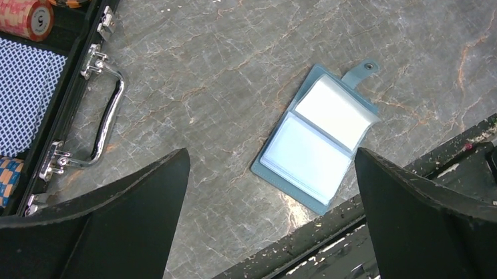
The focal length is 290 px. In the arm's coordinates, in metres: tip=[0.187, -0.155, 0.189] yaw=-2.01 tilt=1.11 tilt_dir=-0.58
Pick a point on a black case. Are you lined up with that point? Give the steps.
Black case: pixel (85, 25)
Where the gripper would land if lowered vertically: (229, 169)
Offset right in the image ≈ -0.143 m
Offset up in the image ≈ 0.128 m
Image right, in the arm's axes = (cos(yaw), sin(yaw)) = (cos(-2.01), sin(-2.01)) = (-0.425, -0.905)
Image up, in the arm's axes = (-sin(yaw), cos(yaw)) = (0.905, -0.425)
Move = offset right * image right + offset up * image up = -0.143 * (-0.425, -0.905) + 0.128 * (0.905, -0.425) = (0.177, 0.075) m
Goal = tip + move = (0.187, -0.155) + (0.177, 0.075) = (0.364, -0.080) m
Length of the move = sqrt(0.177^2 + 0.075^2) = 0.192 m
Lined up (within 0.02 m)? 0.192 >= 0.02, so no
